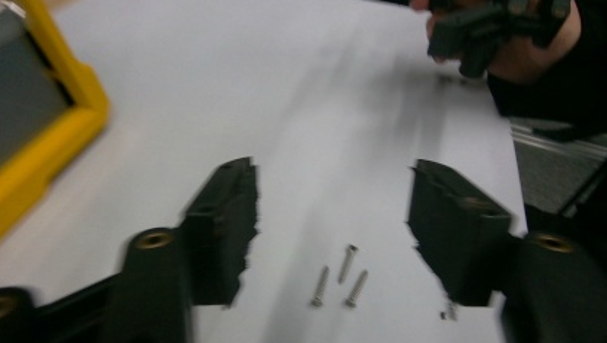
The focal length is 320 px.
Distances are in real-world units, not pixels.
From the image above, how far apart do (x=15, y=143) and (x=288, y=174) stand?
0.573 ft

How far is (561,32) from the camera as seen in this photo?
230 mm

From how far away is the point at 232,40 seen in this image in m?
0.342

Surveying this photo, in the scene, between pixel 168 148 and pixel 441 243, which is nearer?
pixel 441 243

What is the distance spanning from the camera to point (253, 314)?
177 millimetres

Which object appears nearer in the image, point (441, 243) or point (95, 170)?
point (441, 243)

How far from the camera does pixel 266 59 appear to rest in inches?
12.81

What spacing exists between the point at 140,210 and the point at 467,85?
31.6cm

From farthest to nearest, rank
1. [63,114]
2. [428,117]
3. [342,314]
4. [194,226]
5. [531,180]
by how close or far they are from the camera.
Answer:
[531,180] > [428,117] > [63,114] > [342,314] > [194,226]

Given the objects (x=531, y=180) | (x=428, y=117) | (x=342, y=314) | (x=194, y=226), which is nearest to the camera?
(x=194, y=226)

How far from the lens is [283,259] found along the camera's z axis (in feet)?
0.649

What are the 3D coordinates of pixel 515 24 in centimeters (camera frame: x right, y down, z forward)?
(12.3, -8.6, 18.3)

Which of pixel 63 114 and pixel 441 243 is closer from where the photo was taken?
pixel 441 243

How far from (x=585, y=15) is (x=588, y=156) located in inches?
53.63

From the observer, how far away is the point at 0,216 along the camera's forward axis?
0.186 meters

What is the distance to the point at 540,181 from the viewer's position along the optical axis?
3.773 feet

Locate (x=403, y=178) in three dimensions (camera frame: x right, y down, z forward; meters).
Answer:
(0.077, 0.006, 0.242)

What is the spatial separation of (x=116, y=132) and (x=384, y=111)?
8.92 inches

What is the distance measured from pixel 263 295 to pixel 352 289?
0.053m

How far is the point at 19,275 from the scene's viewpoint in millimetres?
178

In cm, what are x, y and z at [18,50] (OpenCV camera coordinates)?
(-16.7, -7.1, 18.4)

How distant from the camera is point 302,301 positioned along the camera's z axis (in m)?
0.183

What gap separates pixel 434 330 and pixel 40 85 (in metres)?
0.284
